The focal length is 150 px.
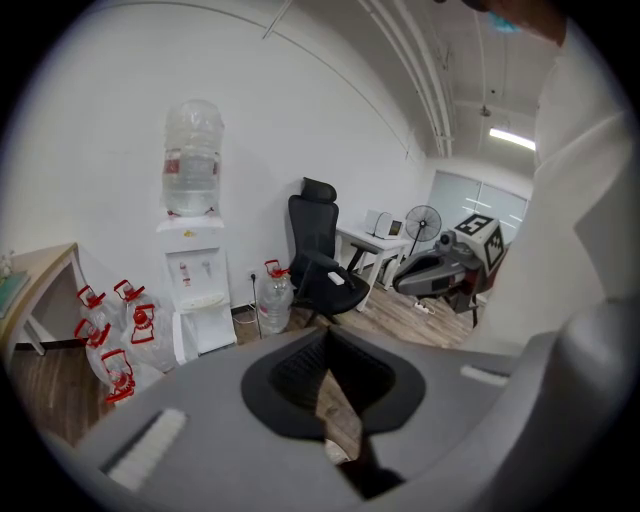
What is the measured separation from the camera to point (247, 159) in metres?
0.793

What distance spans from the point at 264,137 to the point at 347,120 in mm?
869

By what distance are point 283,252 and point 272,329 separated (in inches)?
25.03

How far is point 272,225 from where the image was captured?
3.623 ft

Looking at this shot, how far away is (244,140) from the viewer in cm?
72.7

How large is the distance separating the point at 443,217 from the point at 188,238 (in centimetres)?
434.2

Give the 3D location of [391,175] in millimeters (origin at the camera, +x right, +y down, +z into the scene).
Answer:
(1063, -1203, 2024)

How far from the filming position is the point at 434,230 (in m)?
3.038

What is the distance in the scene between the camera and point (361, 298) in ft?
3.493

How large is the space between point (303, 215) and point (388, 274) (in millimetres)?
1632

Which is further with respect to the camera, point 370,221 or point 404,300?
point 404,300

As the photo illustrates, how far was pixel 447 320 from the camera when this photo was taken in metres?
1.540

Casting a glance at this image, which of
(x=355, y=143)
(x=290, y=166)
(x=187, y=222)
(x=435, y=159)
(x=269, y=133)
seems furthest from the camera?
(x=435, y=159)

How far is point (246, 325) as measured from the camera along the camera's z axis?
1.084 meters

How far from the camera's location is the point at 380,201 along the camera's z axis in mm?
2056

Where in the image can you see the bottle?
[192, 154]

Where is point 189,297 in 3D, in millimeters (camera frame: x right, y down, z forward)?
(-684, 224, 618)

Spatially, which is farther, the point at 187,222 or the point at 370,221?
the point at 370,221
